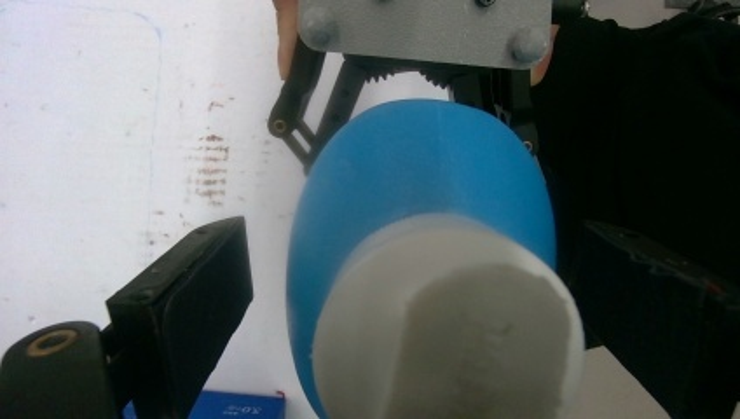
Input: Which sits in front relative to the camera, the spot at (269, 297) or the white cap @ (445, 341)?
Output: The white cap @ (445, 341)
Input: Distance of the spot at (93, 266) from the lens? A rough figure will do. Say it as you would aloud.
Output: Three hundred eighty-seven millimetres
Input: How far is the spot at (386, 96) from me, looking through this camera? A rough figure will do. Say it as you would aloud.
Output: Three hundred eighty-five millimetres
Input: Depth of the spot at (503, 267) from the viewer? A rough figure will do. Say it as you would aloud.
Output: Sixty-three millimetres
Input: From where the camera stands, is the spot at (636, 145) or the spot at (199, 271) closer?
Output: The spot at (199, 271)
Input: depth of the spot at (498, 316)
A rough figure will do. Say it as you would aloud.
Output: Sixty-four millimetres
